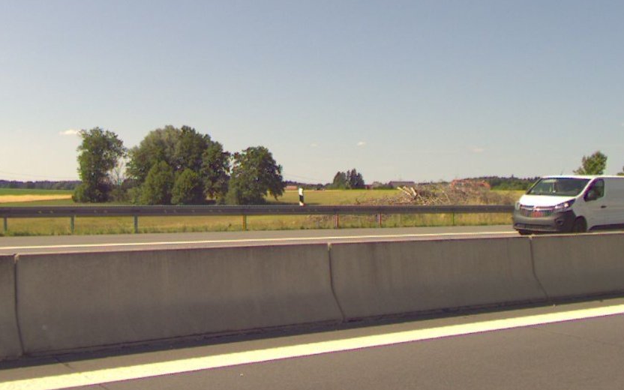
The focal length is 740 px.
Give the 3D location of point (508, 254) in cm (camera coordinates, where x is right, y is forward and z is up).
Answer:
(243, 1024, -73)

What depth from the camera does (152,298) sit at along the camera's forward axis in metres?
6.66

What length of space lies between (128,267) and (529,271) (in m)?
5.90

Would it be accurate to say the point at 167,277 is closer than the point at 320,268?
Yes

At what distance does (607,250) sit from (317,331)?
242 inches

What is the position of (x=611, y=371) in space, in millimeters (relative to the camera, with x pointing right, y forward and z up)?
(2233, 6325, -1298)

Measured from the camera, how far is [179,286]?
22.5 ft

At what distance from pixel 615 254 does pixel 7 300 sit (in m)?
9.11

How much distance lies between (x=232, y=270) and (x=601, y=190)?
20.7 meters

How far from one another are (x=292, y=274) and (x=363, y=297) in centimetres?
91

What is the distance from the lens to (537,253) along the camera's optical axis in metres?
10.7

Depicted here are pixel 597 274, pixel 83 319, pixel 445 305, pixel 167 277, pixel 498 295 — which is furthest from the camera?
pixel 597 274

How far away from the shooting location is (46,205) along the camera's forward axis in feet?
63.7

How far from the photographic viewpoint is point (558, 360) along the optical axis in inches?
259

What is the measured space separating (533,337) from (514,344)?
485mm

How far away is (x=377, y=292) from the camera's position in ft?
27.8

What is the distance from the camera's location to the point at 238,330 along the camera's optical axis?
278 inches

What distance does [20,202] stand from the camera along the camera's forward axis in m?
18.8

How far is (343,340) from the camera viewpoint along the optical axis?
6881mm

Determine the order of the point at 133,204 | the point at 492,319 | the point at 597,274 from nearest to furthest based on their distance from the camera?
the point at 492,319 → the point at 597,274 → the point at 133,204

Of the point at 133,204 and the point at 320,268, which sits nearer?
the point at 320,268

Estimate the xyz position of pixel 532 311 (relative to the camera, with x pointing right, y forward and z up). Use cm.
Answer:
(236, 889, -123)

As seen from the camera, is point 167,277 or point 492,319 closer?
point 167,277
